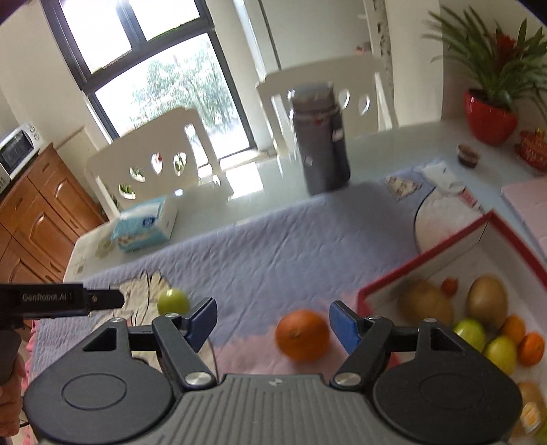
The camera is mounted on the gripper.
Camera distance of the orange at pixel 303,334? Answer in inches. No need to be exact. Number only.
9
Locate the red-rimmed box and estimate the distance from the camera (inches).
424,265, 10 inches
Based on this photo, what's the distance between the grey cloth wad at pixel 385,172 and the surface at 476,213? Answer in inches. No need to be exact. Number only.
no grey cloth wad visible
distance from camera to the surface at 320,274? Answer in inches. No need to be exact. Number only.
13
